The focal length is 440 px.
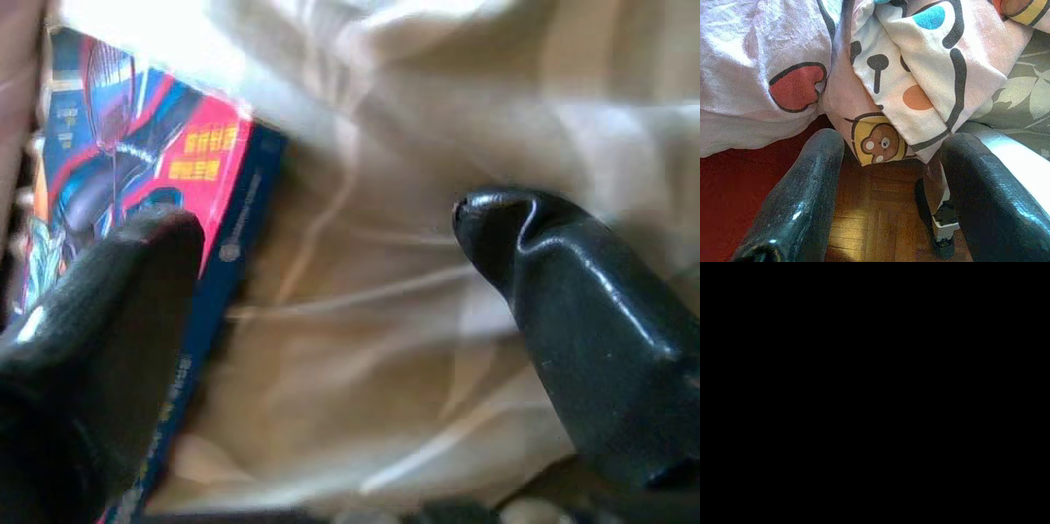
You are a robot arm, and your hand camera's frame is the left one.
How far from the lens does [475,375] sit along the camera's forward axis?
10.4 cm

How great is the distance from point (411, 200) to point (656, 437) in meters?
0.064

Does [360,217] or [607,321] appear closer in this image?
[607,321]

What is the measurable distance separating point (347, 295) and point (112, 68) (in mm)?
139

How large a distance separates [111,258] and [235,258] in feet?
0.178

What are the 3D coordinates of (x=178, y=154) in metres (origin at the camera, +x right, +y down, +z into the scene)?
(-0.051, -0.031, 0.133)

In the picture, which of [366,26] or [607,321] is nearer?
[607,321]

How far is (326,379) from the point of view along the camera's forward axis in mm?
117

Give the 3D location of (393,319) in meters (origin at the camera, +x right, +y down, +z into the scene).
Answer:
(0.012, 0.016, 0.111)

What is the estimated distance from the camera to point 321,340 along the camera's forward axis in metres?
0.118

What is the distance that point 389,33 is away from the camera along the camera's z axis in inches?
3.49

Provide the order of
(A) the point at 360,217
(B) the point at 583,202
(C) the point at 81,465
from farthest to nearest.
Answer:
(A) the point at 360,217
(B) the point at 583,202
(C) the point at 81,465

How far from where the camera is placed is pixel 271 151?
0.364 ft

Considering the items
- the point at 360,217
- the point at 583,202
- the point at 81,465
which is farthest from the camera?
the point at 360,217

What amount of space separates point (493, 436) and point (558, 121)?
0.069 metres

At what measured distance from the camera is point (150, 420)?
71 mm

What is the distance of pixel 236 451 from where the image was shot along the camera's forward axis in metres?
0.131

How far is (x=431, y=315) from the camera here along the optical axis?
0.353ft

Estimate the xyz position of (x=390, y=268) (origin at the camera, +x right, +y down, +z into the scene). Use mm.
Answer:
(11, 3, 109)

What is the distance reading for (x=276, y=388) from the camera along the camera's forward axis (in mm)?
123

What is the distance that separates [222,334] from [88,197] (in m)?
0.108

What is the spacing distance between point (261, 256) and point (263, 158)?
2.6cm
